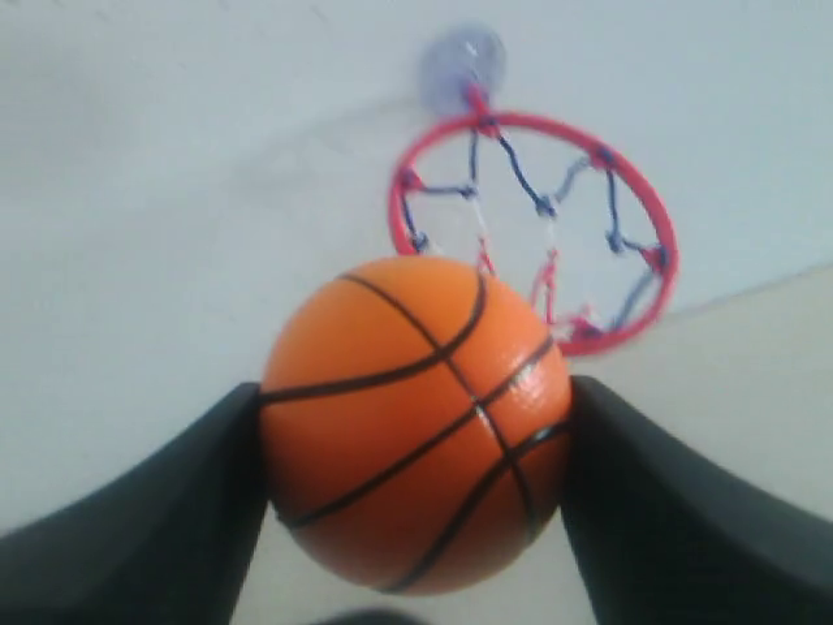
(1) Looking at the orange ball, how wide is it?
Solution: 50 millimeters
